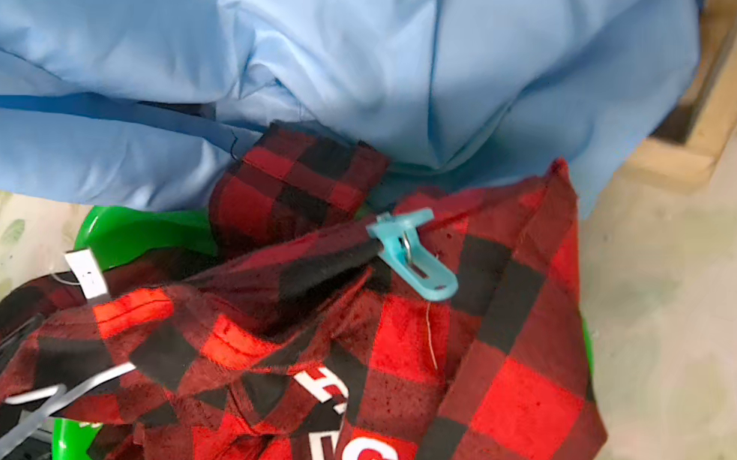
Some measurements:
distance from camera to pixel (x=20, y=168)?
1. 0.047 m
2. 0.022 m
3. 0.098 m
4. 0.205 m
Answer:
4
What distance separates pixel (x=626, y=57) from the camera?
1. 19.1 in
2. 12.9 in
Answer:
2
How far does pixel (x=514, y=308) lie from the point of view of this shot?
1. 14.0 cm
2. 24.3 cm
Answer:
2
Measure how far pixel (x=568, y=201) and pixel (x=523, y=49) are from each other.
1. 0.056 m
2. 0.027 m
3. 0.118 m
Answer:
3
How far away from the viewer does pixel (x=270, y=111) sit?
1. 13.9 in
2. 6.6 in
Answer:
1
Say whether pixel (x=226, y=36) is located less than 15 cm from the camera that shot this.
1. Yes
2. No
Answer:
2
